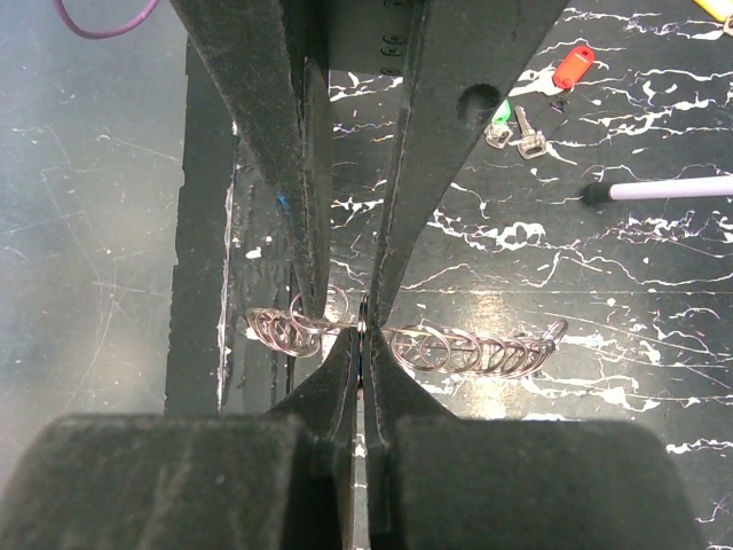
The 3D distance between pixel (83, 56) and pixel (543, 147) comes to 50 cm.
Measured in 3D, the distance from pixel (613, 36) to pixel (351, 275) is 34 cm.
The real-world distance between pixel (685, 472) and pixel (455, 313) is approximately 23 cm.
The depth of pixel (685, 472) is 37 cm.
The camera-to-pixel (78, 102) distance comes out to 48 cm.
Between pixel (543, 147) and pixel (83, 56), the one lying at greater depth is pixel (83, 56).
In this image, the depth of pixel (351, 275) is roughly 42 cm.
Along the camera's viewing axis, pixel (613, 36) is 43 cm out.
